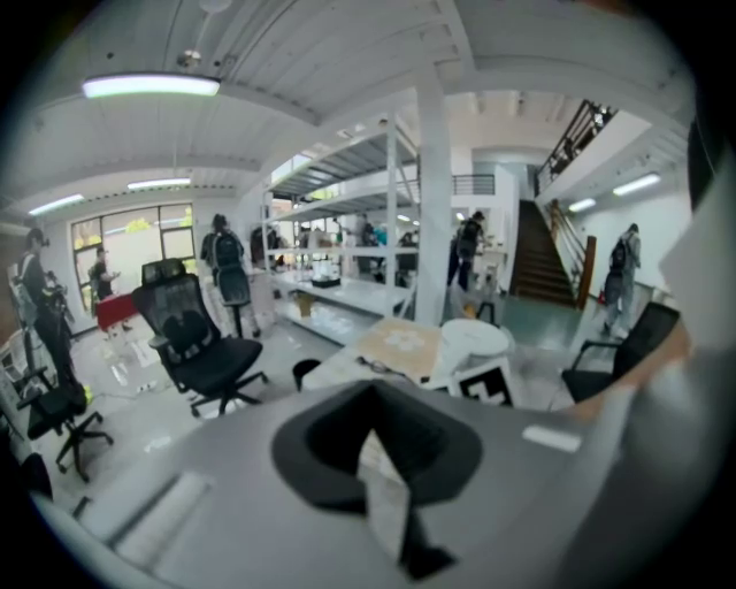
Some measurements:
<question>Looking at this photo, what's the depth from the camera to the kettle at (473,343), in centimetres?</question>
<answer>26.7</answer>
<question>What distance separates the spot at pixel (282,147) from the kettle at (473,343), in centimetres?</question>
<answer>358.8</answer>
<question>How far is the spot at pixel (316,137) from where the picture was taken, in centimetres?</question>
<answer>189.4</answer>
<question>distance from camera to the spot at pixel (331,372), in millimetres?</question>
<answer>549</answer>
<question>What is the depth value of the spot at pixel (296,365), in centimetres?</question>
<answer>116.0</answer>
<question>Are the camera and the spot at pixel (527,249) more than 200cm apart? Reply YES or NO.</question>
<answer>YES</answer>
